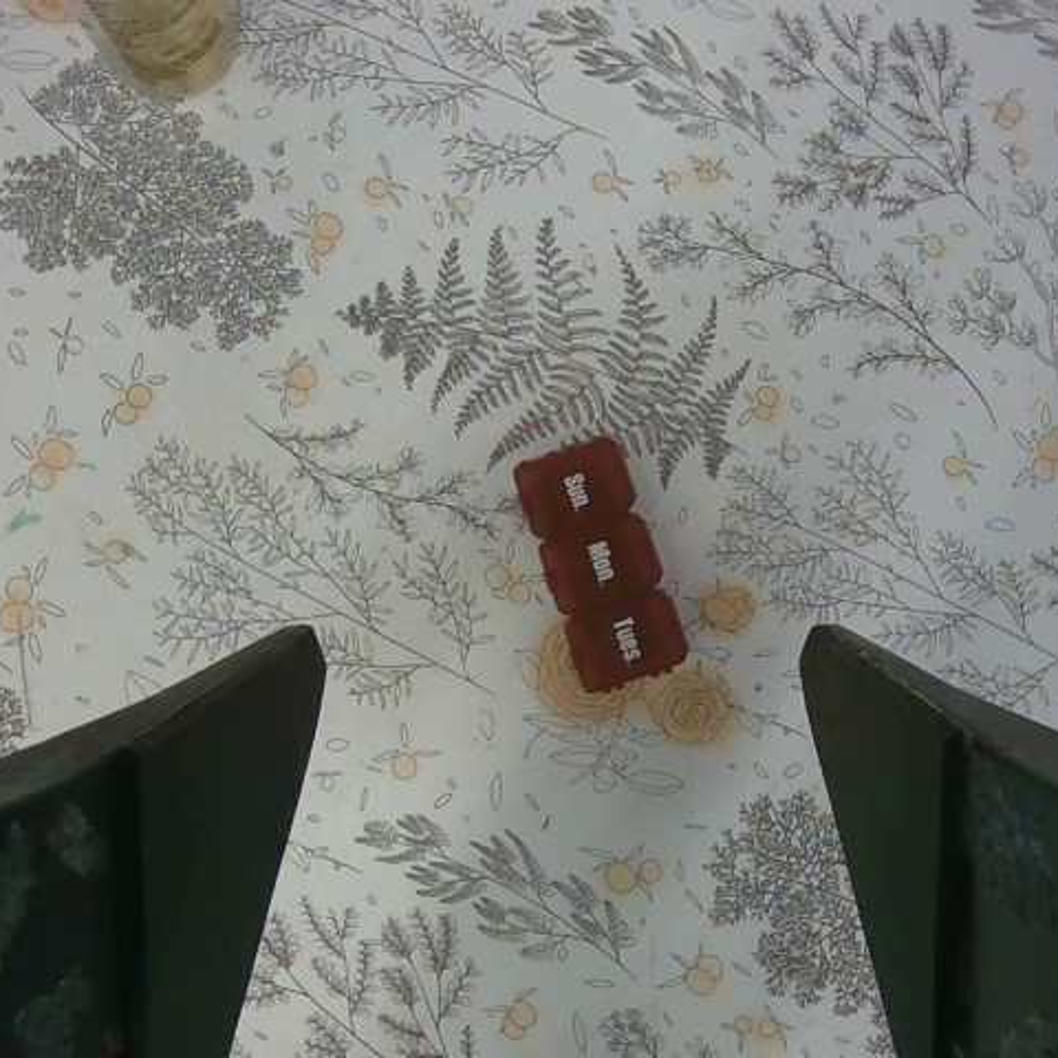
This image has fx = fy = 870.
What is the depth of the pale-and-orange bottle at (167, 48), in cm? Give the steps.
True span ≈ 4.6 cm
Endpoints: (100, 48), (232, 48)
Span in pixels = 232 - 100 = 132 px
Distance = focal length * true span / span in pixels = 870 * 4.6 / 132 = 30.3 cm
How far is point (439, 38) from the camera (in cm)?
34.1
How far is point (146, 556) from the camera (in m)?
0.317
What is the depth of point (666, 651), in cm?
30.1
